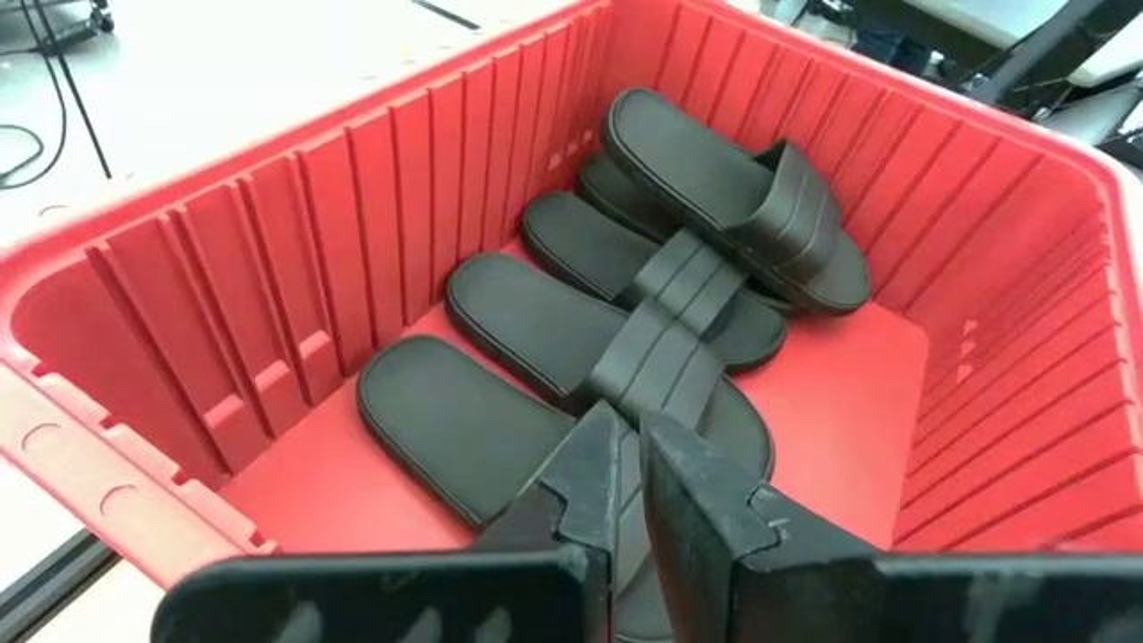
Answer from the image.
**The strapped slide at pixel (756, 204): how long?
A) 38 inches
B) 16 inches
C) 25 inches
D) 11 inches**
D

**In this picture, how far from the camera is the flip-flop at pixel (470, 434)?
A) 10 inches
B) 15 inches**
B

**Distance from camera: which is greater, the bin or the strapped slide at pixel (756, 204)?
A) the bin
B) the strapped slide**
B

**How far is it from the strapped slide at pixel (756, 204) over to the flip-flop at pixel (470, 434)?
A) 25 inches
B) 12 inches**
B

